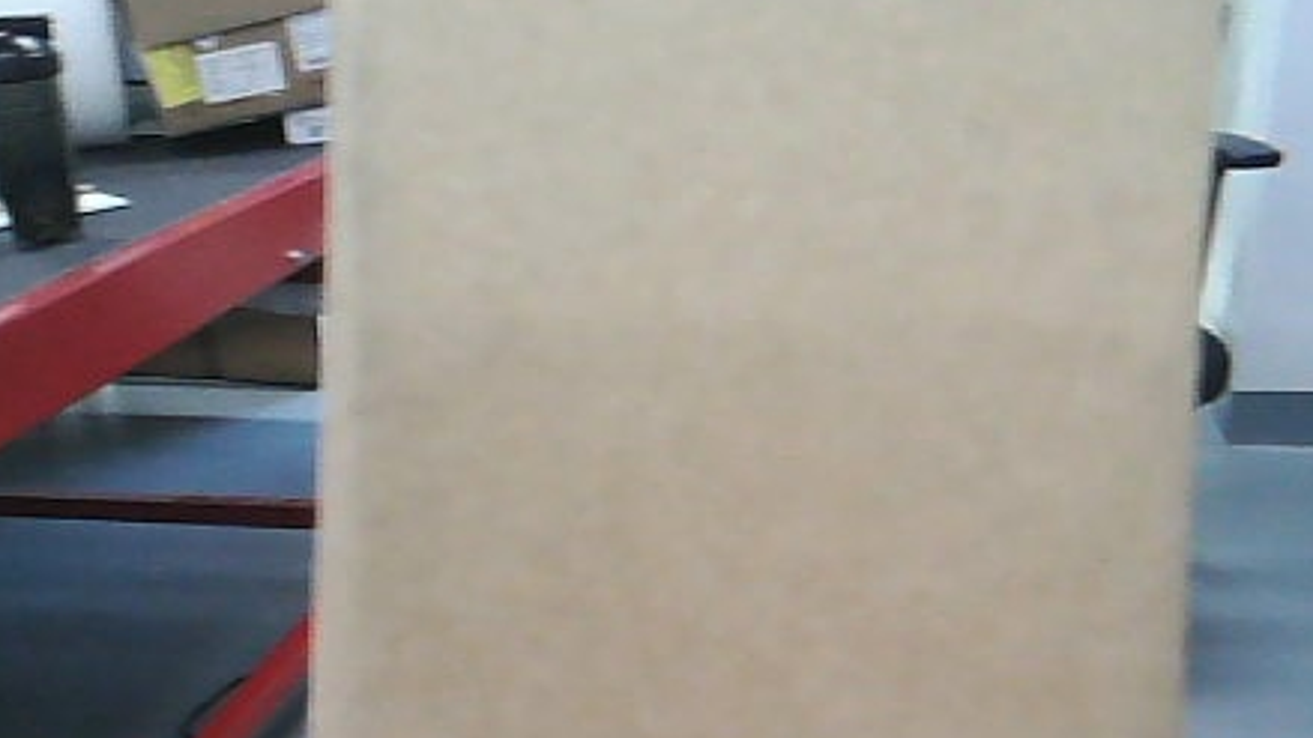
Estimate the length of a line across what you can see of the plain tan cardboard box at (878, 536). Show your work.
Actual span ≈ 4.9 cm
Edge pixels: (322, 526), (1189, 543)
Span in the image = √((1189 − 322)² + (543 − 526)²) = 867 px
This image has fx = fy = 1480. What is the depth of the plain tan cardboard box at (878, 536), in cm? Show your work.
Depth = focal length × actual span ÷ span in the image = 1480 × 4.9 ÷ 867 = 8.4 cm
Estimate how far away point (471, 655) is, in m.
0.081
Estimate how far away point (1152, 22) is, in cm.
8.1
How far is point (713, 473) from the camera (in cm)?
8.3
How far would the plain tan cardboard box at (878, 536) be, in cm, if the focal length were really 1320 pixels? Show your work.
Depth = focal length × actual span ÷ span in the image = 1320 × 4.9 ÷ 867 = 7.5 cm
